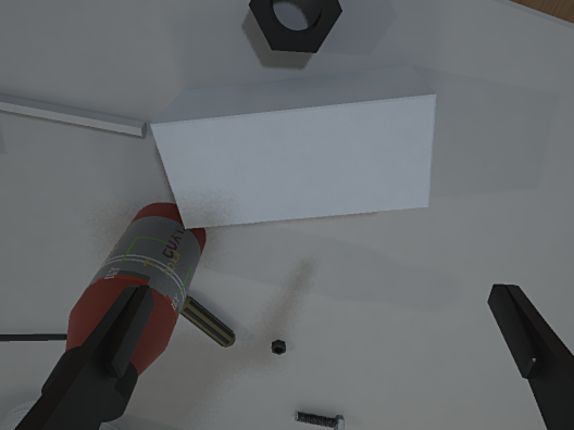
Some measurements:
(1) Is it the case that the point at (0, 403) is closer to the camera than the hex key at pixel (35, 111)? Return a boolean.
Solution: false
(2) How distant is the point at (198, 301) from the box at pixel (299, 148)? [cm]
Solution: 15.5 centimeters
(3) What's the z-distance of the bolt at pixel (322, 420) from the camera? [cm]
Solution: 33.0 centimeters
